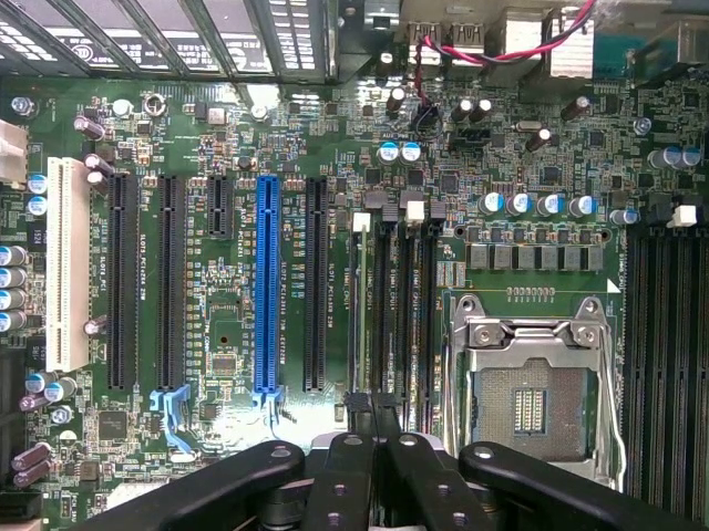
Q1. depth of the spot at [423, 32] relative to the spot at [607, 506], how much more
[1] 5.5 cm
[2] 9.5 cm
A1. 2

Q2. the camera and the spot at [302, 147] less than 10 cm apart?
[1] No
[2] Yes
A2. 1

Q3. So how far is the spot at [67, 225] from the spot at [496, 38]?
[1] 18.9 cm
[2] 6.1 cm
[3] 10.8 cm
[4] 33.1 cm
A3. 1

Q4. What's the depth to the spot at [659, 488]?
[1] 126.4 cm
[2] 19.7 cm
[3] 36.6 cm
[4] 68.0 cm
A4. 2

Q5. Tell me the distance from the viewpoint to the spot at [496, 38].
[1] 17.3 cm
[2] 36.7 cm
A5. 1

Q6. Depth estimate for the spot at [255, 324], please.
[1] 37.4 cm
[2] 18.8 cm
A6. 2

